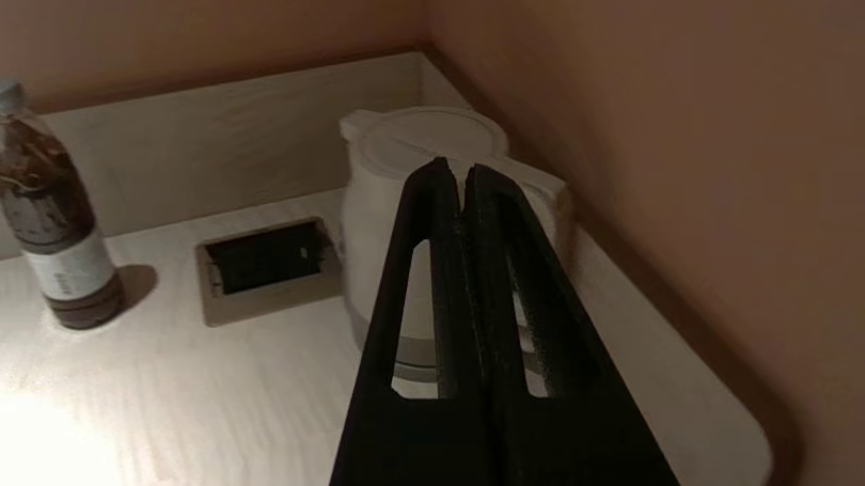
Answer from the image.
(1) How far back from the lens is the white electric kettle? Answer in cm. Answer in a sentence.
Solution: The depth is 49.1cm.
